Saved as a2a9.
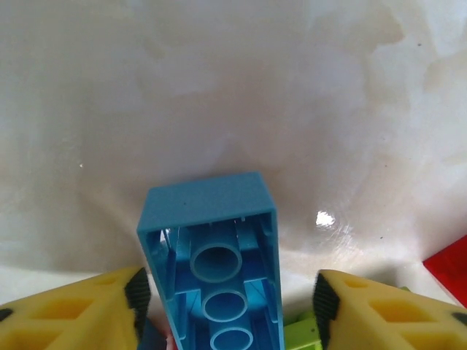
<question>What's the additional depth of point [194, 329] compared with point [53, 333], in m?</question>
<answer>~0.040 m.</answer>
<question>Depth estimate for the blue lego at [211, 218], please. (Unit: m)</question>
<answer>~0.065 m.</answer>
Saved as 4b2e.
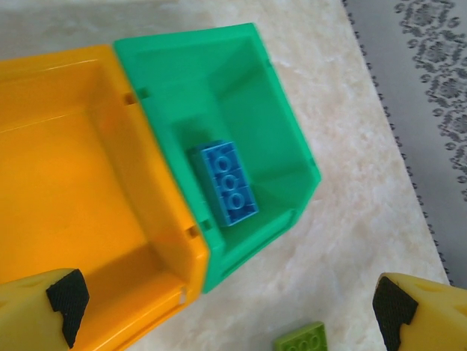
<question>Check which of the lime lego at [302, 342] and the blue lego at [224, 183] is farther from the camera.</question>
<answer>The lime lego.</answer>
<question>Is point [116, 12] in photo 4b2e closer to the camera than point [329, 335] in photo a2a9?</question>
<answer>No.</answer>
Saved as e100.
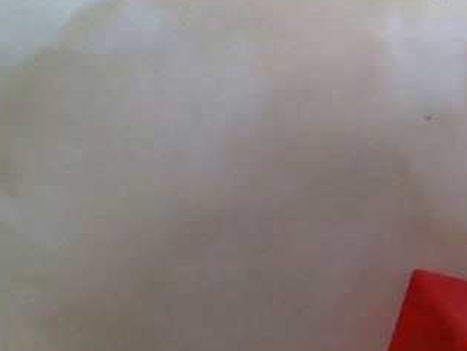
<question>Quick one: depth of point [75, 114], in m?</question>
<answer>~0.091 m.</answer>
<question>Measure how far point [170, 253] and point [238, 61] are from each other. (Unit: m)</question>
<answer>~0.031 m.</answer>
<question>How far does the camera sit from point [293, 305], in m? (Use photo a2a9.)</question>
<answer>~0.116 m.</answer>
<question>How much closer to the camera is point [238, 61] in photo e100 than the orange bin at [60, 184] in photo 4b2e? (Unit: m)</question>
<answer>0.122 m.</answer>
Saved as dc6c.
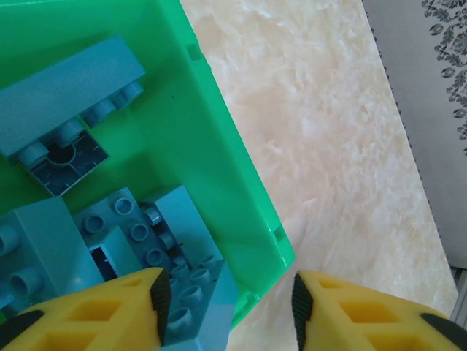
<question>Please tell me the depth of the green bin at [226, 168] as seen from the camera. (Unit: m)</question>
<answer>~0.131 m.</answer>
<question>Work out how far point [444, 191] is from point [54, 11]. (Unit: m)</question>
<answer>~0.548 m.</answer>
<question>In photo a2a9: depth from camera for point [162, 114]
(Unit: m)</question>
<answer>~0.076 m.</answer>
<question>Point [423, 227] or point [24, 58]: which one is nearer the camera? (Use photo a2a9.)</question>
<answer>Point [24, 58].</answer>
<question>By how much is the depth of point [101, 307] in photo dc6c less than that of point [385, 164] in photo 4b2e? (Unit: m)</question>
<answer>0.383 m.</answer>
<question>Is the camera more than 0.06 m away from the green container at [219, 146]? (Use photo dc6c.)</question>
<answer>Yes.</answer>
